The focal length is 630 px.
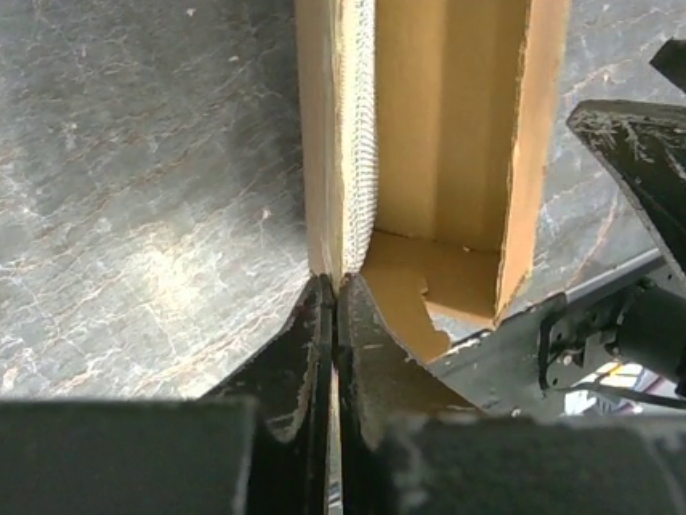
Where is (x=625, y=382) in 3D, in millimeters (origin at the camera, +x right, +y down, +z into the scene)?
(240, 106, 538)

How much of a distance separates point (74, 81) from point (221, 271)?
0.349 feet

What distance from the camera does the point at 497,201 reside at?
0.907ft

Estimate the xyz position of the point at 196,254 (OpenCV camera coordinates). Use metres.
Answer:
(-0.066, -0.002, 0.284)

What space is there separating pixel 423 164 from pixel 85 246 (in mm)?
151

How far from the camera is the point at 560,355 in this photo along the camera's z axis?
1.524ft

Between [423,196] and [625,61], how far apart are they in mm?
215

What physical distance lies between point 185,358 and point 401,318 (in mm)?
107

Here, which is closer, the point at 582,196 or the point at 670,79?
the point at 670,79

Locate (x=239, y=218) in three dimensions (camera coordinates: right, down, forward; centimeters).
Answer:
(-4.8, -1.8, 29.0)

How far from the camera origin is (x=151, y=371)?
0.961 ft

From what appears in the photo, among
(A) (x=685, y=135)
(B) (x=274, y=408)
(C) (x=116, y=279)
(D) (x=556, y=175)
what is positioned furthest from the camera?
(D) (x=556, y=175)

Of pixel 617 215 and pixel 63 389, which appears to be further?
pixel 617 215

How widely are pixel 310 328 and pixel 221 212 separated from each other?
0.18 metres

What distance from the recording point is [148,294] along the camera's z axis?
0.912 ft

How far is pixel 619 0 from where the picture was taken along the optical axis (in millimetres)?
385

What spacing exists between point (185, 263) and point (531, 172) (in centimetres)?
15.4

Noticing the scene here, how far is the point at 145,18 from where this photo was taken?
235mm

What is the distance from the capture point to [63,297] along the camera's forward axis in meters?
0.26

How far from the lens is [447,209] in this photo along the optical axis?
29.2 cm

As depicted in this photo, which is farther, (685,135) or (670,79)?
(670,79)

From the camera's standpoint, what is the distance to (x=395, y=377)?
8.8cm

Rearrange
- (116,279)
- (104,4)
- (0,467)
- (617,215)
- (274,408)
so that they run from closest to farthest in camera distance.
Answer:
(0,467) < (274,408) < (104,4) < (116,279) < (617,215)
